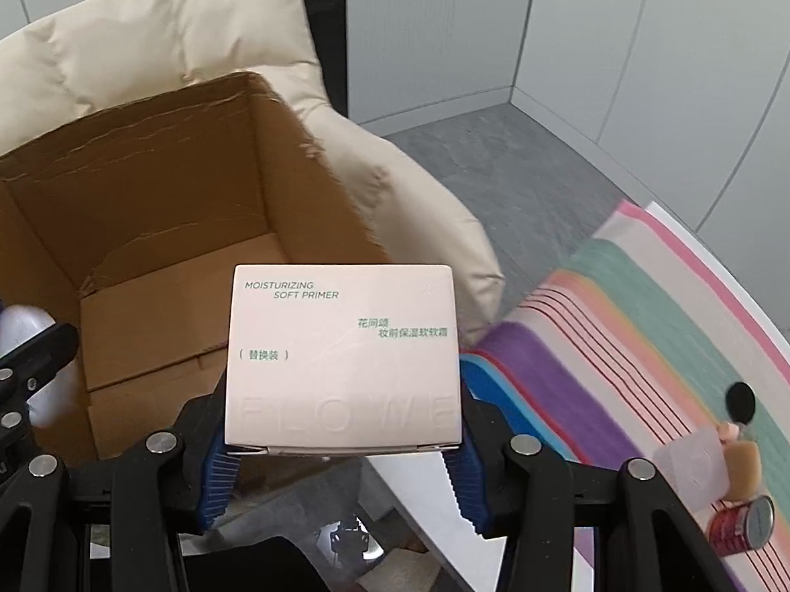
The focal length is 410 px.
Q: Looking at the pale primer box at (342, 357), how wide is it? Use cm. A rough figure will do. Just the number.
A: 5
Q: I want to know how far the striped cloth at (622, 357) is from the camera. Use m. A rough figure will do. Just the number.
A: 0.34
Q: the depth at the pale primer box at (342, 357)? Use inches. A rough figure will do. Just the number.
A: 3
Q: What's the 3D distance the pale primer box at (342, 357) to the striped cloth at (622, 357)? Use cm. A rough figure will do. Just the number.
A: 39
